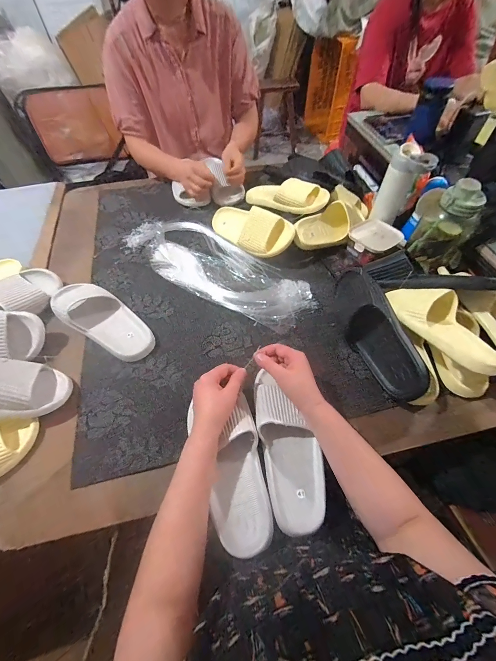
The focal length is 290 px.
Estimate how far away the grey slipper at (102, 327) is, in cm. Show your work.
Opposite edges: (58, 289), (152, 350)
Real size across the view ~ 23.6 cm
Size in pixels = sqrt((152 - 58)**2 + (350 - 289)**2) = 112 px
Distance = focal length * real size / size in pixels = 290 * 23.6 / 112 = 61.1 cm
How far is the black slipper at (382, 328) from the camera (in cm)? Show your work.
Opposite edges: (342, 276), (414, 401)
Real size across the view ~ 28.3 cm
Size in pixels = sqrt((414 - 342)**2 + (401 - 276)**2) = 144 px
Distance = focal length * real size / size in pixels = 290 * 28.3 / 144 = 57.0 cm
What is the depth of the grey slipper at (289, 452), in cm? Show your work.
Opposite edges: (265, 371), (297, 536)
Real size across the view ~ 27.7 cm
Size in pixels = sqrt((297 - 265)**2 + (536 - 371)**2) = 168 px
Distance = focal length * real size / size in pixels = 290 * 27.7 / 168 = 47.8 cm
